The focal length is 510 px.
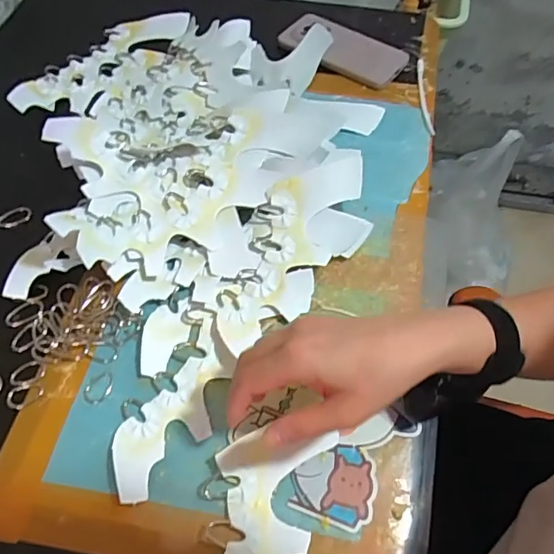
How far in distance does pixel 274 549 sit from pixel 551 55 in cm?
129.5

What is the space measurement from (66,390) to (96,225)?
0.151m

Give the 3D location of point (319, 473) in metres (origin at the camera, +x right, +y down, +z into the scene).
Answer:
(0.033, 0.152, 0.388)

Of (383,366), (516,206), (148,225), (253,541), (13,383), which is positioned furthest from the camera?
(516,206)

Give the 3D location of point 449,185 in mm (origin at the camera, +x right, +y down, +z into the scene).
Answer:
(376, -198, 1120)

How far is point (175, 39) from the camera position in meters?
0.691

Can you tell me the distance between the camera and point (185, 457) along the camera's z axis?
39.6cm

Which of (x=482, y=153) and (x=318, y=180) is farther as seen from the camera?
(x=482, y=153)

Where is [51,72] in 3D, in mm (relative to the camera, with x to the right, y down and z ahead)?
(-286, -258, 668)

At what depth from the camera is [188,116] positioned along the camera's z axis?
23.96 inches

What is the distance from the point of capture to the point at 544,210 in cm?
147.5

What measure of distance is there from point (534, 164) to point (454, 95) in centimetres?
31.2

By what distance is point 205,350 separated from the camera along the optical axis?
0.441 m

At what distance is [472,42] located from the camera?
121.1 centimetres

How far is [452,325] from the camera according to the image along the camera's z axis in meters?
0.335

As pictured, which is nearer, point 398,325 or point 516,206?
point 398,325

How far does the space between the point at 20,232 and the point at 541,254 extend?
58.73 inches

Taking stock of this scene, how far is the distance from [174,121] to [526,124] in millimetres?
1117

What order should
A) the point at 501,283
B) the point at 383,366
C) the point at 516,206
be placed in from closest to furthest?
the point at 383,366 < the point at 501,283 < the point at 516,206

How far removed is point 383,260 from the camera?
1.637 ft

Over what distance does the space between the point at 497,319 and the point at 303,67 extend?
1.399 feet

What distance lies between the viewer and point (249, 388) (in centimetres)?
33.4

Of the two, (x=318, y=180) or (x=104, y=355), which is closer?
(x=104, y=355)
